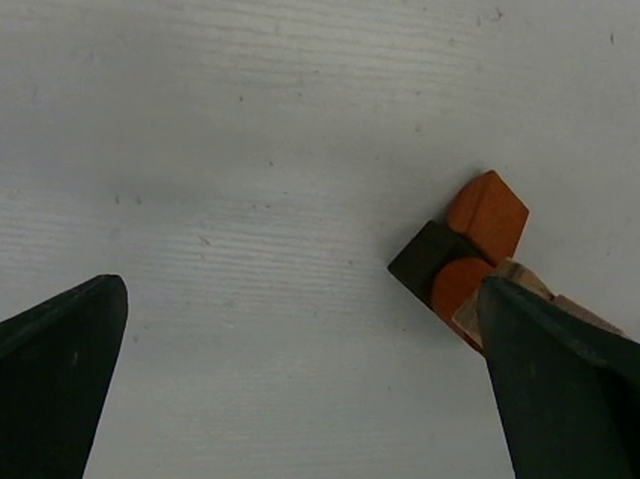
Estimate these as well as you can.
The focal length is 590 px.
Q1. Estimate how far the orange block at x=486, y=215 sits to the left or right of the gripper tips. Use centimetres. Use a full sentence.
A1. The left/right gap between the gripper fingers and the orange block at x=486, y=215 measures 7.5 centimetres to the right.

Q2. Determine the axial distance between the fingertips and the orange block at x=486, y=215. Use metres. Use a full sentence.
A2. Moving straight along its axis, the tool tip reaches the level of the orange block at x=486, y=215 after 0.085 metres.

